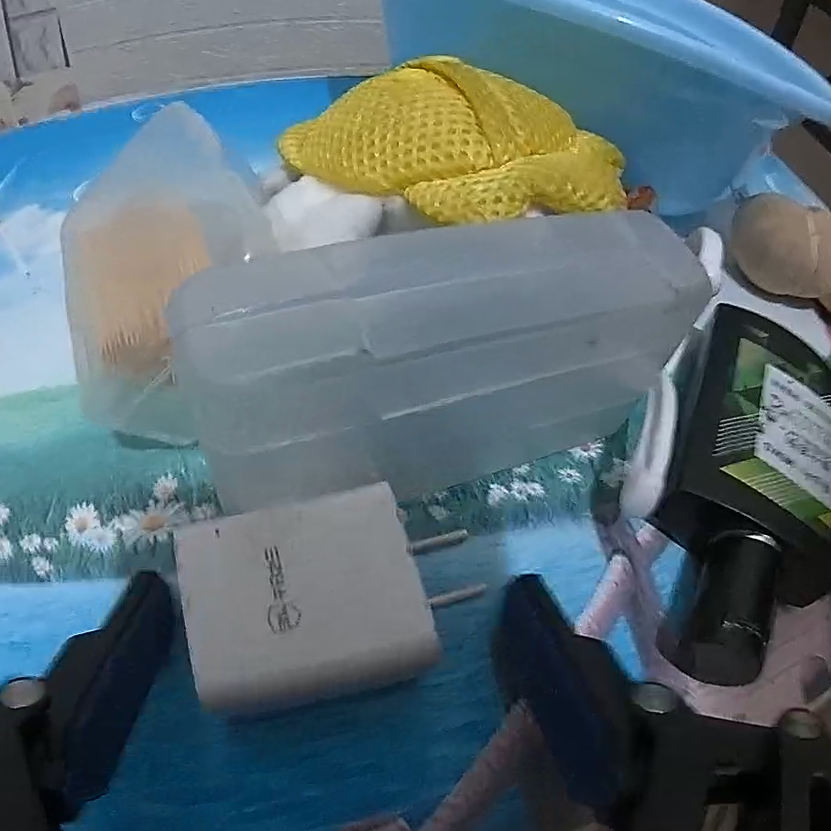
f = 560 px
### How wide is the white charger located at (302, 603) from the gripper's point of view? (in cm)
4.4 cm.

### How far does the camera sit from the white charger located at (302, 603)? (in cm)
9.7 cm.

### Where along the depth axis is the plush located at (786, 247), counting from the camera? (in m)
0.164 m.

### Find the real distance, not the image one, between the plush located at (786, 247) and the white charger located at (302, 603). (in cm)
22.7 cm.

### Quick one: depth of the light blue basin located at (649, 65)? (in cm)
13.4 cm.

